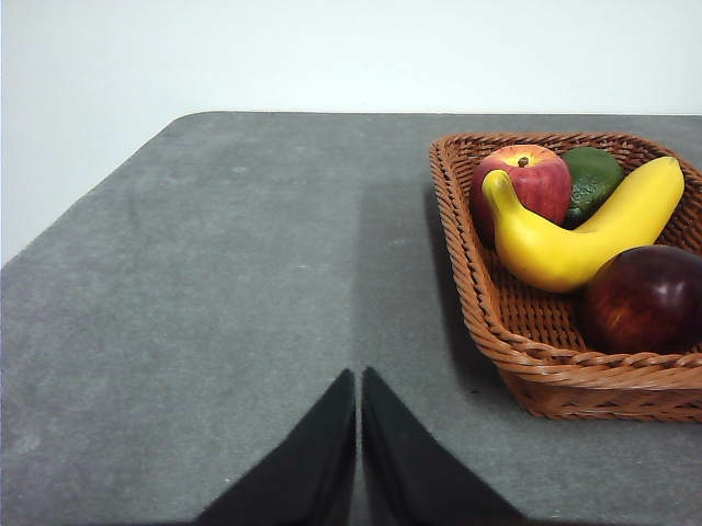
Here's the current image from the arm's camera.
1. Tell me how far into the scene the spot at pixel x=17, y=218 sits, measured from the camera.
79.3cm
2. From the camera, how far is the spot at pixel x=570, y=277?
29.5cm
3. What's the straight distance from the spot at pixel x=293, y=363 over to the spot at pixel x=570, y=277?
17.0cm
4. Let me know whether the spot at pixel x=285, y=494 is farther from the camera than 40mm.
yes
